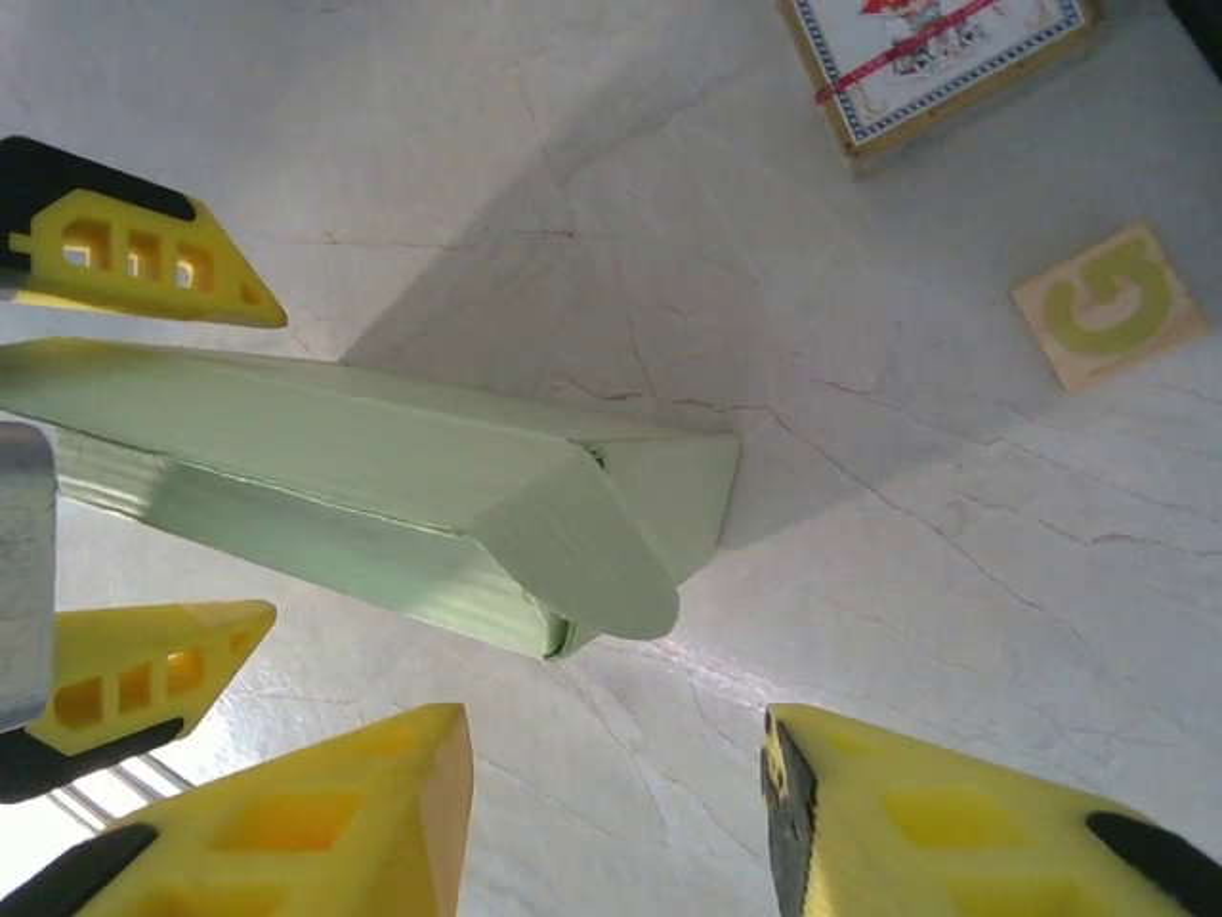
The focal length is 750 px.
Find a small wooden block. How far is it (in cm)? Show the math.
Pixel: (1114, 306)
Opposite edges: (1081, 255), (1139, 362)
Apparent size = sqrt((1139 - 1081)^2 + (362 - 255)^2) = 122 px
True size: about 2.8 cm
Depth = focal length * true size / apparent size = 750 * 2.8 / 122 = 17.2 cm
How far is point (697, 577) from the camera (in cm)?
23.5
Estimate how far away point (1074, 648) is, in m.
0.195
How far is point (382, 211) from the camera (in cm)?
26.5
